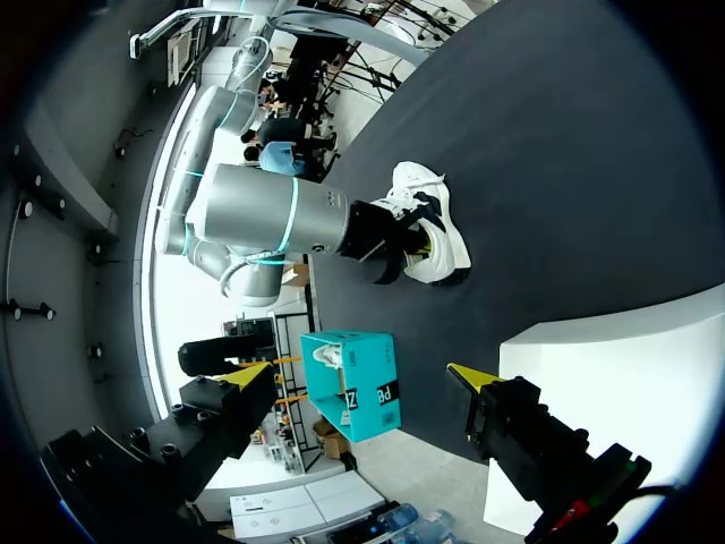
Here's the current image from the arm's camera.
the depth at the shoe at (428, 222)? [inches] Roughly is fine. About 16 inches.
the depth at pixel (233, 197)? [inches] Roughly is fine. About 9 inches.
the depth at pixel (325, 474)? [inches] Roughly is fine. About 100 inches.
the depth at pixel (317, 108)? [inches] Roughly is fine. About 121 inches.
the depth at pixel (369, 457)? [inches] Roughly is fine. About 91 inches.
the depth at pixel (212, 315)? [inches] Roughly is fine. About 113 inches.
